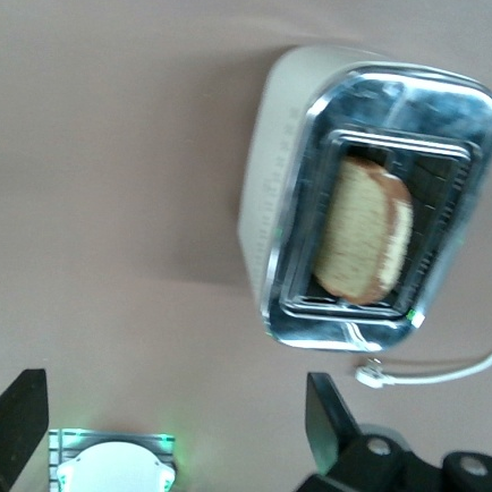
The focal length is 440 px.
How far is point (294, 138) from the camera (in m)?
0.324
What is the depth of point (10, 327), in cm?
58.2
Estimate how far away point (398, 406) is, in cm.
70.0
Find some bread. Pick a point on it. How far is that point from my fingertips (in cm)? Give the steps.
Where the fingertips would meet: pixel (181, 381), depth ≈ 16.4 cm
Bread: pixel (367, 231), depth ≈ 31.4 cm
Forward = object depth − fingertip depth = 31.4 − 16.4 = 15.0 cm
Right of the fingertips ≈ 12.4 cm
Down from the fingertips ≈ -5.3 cm
Distance = √(forward² + right² + down²) = √(15.0² + 12.4² + (-5.3)²) = 20.2 cm
